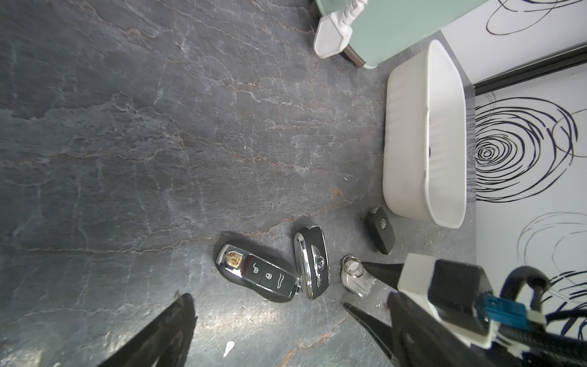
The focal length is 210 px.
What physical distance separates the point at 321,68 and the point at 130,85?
18.9 centimetres

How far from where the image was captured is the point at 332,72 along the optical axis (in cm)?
25.2

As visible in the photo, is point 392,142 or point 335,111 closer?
point 335,111

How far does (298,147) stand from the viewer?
0.214 metres

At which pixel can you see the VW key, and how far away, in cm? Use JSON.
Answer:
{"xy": [381, 230], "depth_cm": 27.2}

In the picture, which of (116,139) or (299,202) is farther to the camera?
(299,202)

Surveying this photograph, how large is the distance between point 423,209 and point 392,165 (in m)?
0.067

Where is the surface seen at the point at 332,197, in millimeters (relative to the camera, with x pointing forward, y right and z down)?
(242, 49, 13)

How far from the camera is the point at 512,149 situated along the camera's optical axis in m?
0.630

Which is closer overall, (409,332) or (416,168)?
(409,332)

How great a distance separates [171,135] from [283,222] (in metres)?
0.116

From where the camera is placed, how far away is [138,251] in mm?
131

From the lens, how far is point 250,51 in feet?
0.608

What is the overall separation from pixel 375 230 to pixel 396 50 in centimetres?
20.5

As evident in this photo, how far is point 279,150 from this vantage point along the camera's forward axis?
20.0cm

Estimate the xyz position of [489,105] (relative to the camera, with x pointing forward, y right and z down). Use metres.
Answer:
(0.689, 0.668, -0.252)

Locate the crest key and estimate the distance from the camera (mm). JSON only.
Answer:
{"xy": [257, 275], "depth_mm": 160}

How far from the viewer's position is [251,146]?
0.597 feet

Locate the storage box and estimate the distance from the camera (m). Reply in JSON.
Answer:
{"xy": [403, 143], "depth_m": 0.279}

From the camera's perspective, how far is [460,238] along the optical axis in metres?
0.524
